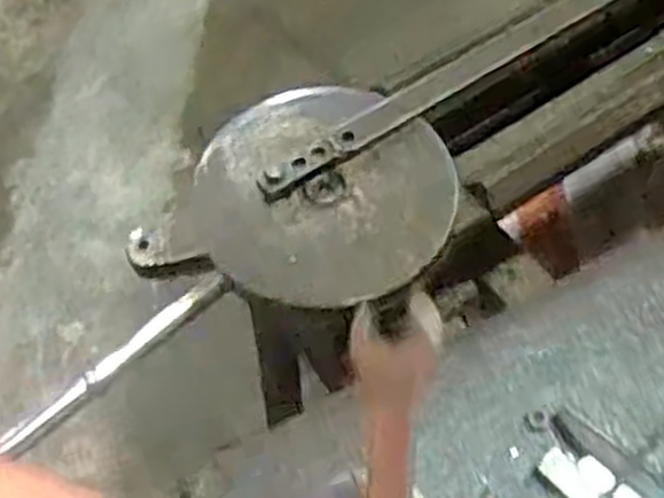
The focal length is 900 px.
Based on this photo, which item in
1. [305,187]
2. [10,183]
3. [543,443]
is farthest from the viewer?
[10,183]

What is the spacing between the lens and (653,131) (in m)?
1.060

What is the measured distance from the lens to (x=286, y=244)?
618mm

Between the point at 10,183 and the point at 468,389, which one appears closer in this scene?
the point at 468,389

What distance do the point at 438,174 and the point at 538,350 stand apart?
0.141m

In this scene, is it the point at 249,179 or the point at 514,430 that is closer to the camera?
the point at 514,430

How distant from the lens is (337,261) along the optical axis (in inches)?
24.41

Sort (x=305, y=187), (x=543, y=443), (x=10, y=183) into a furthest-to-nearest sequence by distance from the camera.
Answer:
1. (x=10, y=183)
2. (x=305, y=187)
3. (x=543, y=443)

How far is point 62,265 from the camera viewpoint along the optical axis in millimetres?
1719

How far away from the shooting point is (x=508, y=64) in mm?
716

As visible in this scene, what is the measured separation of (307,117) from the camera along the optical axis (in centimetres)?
68.6

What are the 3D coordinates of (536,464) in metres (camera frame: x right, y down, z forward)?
(0.127, 0.133, 0.575)

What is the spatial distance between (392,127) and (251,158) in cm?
10.7

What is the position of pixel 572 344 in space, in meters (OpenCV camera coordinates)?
(0.162, 0.063, 0.615)

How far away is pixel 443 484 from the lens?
567 millimetres

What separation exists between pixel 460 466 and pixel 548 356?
0.319ft

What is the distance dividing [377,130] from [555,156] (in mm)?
143

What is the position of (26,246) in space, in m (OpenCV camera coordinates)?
(-0.592, -0.008, 1.748)

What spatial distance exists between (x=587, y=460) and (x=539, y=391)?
5.1 cm

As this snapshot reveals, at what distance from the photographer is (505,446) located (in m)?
0.581

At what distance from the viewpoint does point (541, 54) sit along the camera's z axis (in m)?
0.741

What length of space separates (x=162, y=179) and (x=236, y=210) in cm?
113.6

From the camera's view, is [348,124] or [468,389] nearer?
[468,389]
